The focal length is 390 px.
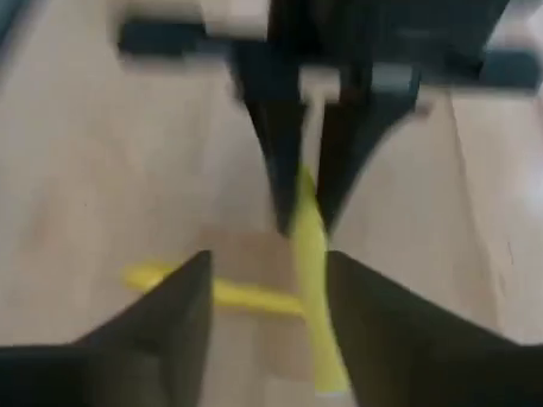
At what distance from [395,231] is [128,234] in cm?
16.4

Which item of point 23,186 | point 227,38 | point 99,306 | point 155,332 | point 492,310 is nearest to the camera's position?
point 155,332

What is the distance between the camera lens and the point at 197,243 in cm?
22.3

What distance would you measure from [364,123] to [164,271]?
129 mm

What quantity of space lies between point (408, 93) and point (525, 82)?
53mm

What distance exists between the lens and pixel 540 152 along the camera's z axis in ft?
1.01

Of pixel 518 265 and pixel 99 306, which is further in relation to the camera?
pixel 518 265

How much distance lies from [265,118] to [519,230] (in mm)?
204

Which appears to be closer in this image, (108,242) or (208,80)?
(108,242)

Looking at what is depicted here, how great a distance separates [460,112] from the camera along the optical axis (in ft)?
1.02

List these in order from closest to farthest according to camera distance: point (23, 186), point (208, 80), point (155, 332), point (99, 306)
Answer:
point (155, 332) → point (99, 306) → point (23, 186) → point (208, 80)

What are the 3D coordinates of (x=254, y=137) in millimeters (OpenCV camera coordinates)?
(-12, -45, 264)

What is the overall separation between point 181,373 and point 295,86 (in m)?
0.13

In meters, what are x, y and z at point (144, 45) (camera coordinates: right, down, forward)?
(-0.047, -0.059, 0.139)

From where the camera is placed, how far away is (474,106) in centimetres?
31.7

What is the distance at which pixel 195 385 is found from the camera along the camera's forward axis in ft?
0.26

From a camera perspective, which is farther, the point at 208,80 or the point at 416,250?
the point at 208,80

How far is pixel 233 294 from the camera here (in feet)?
0.68

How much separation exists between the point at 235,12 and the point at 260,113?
196 millimetres

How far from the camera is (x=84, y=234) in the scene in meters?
0.21

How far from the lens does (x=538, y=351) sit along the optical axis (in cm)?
4.4

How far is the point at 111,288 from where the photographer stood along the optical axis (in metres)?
0.20

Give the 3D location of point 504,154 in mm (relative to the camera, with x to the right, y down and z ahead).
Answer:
(170, -36, 299)
